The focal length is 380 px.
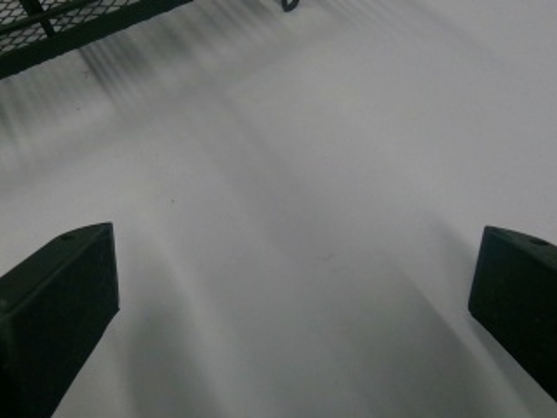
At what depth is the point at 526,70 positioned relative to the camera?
15.8cm

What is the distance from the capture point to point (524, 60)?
0.527 ft

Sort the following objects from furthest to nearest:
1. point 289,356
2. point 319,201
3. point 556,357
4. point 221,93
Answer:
1. point 221,93
2. point 319,201
3. point 289,356
4. point 556,357

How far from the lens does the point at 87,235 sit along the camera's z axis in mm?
75

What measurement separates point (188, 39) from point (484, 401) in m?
0.165

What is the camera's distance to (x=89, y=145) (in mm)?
132

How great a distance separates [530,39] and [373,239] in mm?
123

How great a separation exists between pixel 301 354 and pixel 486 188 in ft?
0.270

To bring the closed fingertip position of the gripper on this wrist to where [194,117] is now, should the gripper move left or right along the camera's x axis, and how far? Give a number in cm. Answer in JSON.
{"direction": "left", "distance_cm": 3.4}

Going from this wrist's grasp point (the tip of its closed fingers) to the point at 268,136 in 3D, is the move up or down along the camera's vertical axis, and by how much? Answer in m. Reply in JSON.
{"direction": "up", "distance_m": 0.033}

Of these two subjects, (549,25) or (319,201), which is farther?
(549,25)

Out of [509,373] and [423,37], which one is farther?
[423,37]

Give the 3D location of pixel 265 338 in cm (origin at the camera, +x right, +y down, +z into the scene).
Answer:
(-0.4, 3.5, 10.3)

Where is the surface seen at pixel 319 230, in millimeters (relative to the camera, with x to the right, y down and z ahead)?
(13, 7, 120)

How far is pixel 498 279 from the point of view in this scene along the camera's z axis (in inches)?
3.23

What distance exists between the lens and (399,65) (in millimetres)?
157

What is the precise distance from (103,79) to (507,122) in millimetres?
156

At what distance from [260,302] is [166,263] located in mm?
31

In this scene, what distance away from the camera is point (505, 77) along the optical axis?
155 mm

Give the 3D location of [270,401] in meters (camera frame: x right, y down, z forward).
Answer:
(-0.002, 0.049, 0.096)

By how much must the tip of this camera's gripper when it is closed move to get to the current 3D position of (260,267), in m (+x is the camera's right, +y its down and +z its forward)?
(-0.007, 0.011, 0.000)

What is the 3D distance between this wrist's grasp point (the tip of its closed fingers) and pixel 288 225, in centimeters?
0.8

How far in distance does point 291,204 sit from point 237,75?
62 millimetres

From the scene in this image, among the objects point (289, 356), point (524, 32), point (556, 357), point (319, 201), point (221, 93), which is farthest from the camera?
point (524, 32)

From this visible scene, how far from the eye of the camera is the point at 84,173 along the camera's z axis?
12.7 cm

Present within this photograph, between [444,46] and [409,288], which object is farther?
[444,46]

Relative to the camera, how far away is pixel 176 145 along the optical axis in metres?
0.134
